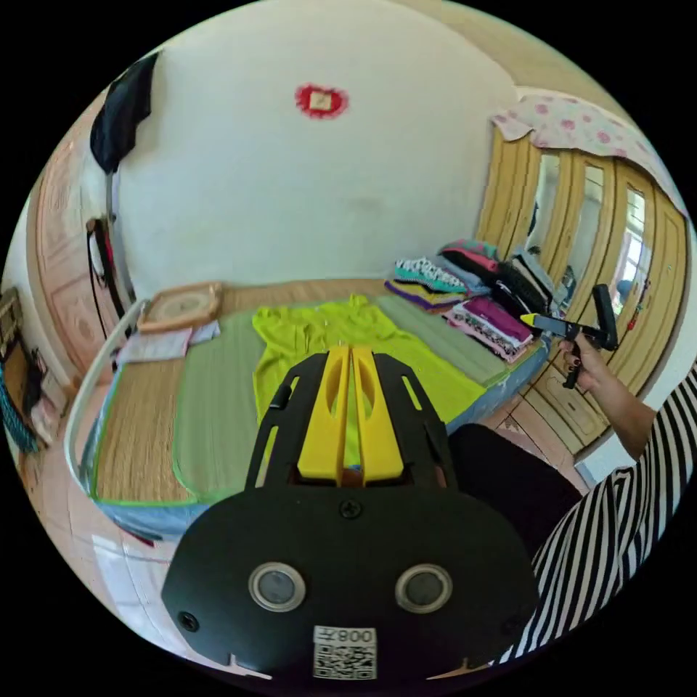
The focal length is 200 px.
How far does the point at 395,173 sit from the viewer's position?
879 millimetres

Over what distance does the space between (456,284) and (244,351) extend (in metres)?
1.043

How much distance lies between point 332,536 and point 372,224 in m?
1.294

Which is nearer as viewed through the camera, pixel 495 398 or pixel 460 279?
pixel 495 398

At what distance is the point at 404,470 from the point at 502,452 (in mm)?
490

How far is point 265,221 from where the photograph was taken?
2.631 ft

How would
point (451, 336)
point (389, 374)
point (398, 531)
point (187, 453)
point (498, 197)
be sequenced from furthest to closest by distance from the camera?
1. point (498, 197)
2. point (451, 336)
3. point (187, 453)
4. point (389, 374)
5. point (398, 531)

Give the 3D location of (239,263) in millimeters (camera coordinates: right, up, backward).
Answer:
(-552, 456, -875)

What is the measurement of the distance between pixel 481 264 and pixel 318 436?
5.031ft

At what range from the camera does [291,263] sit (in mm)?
999

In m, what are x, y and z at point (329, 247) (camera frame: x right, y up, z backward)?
(-0.116, 0.590, -1.032)

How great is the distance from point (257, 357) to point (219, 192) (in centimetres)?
78.1

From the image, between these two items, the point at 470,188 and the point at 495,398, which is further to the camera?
the point at 470,188

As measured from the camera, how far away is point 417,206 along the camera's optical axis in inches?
42.22

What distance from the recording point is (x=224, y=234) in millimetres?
750

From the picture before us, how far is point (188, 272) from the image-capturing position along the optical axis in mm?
766

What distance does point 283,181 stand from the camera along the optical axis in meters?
0.711

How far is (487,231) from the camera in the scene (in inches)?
50.09

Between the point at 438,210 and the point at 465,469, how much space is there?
1526mm

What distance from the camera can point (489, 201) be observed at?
114.9 cm

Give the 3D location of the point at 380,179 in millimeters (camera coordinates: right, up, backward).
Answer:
(169, 968, -879)

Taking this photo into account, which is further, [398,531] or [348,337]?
[348,337]

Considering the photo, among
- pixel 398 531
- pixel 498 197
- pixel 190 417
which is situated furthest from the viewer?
pixel 498 197
